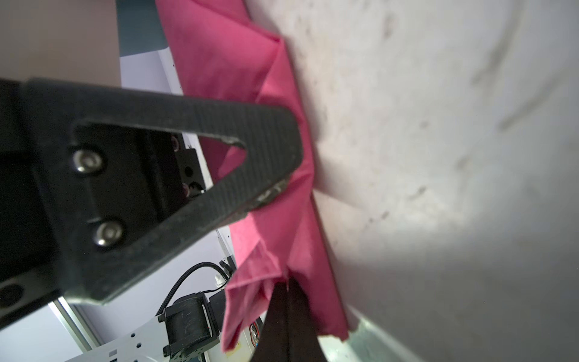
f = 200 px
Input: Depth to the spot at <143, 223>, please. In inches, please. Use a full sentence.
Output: Along the camera's viewing axis, the spot at <143, 223> is 2.8 in out.
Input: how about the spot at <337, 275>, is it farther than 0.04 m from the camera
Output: yes
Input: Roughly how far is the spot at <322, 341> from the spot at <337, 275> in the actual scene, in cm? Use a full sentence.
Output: A string stretched from the spot at <322, 341> to the spot at <337, 275> would measure 5.9 cm.
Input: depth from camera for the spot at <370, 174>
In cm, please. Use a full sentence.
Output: Along the camera's viewing axis, the spot at <370, 174> is 4.5 cm out.
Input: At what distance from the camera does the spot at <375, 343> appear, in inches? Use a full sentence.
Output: Relative to the camera, the spot at <375, 343> sits at a depth of 2.5 in.
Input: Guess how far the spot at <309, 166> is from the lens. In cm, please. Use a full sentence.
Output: Measured from the camera, the spot at <309, 166> is 6.1 cm away.
